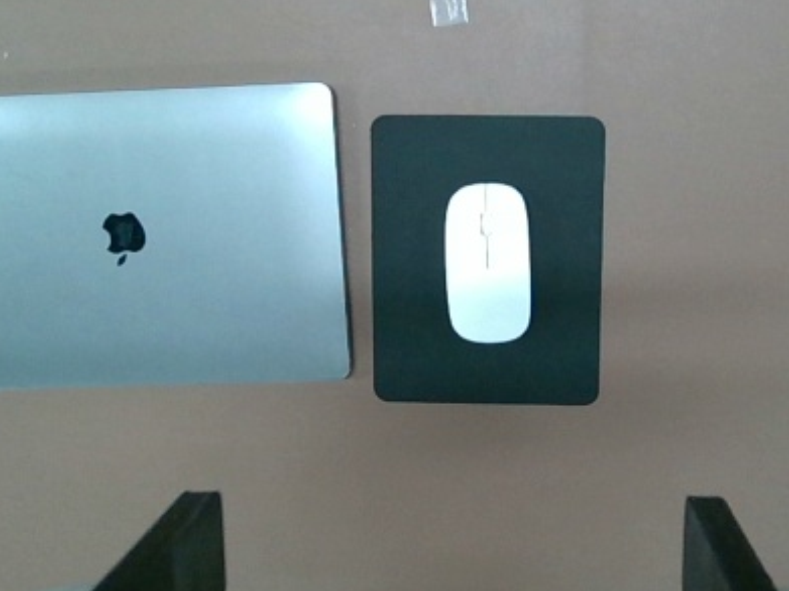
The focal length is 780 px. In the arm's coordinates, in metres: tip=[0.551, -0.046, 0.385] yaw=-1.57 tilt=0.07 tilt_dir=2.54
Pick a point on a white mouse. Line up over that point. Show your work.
White mouse: pixel (487, 220)
Where the gripper would land: (512, 229)
Error right in the picture ≈ -0.017 m
Error up in the picture ≈ 0.006 m
Picture right, in the arm's axes = (cos(yaw), sin(yaw)) = (cos(-1.57), sin(-1.57)) = (0.001, -1.000)
Picture up, in the arm's axes = (-sin(yaw), cos(yaw)) = (1.000, 0.001)
Move = error right * picture right + error up * picture up = -0.017 * (0.001, -1.000) + 0.006 * (1.000, 0.001) = (0.006, 0.017) m
Goal = tip + move = (0.551, -0.046) + (0.006, 0.017) = (0.557, -0.029) m
Distance to move = sqrt(0.006^2 + 0.017^2) = 0.018 m
Lined up before moving (within 0.02 m)? 0.018 < 0.02, so yes
